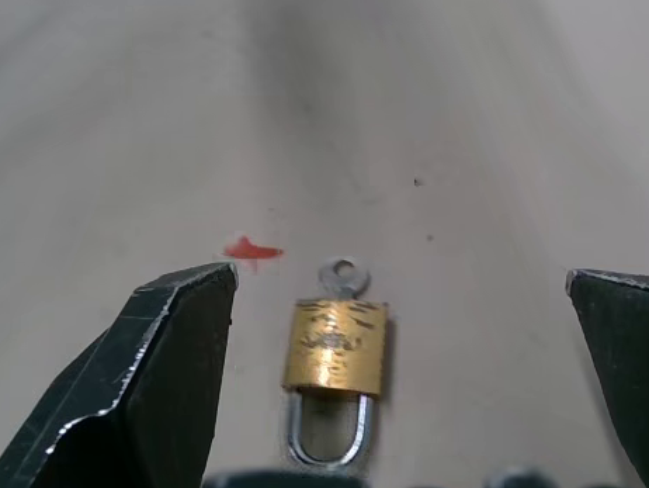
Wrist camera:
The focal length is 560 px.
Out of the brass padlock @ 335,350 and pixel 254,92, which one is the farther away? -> pixel 254,92
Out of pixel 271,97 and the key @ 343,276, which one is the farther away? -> pixel 271,97
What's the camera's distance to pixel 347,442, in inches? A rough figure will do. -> 4
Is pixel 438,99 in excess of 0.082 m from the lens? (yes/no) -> yes
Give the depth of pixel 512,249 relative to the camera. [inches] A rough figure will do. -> 5
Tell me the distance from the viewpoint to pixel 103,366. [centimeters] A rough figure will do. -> 6
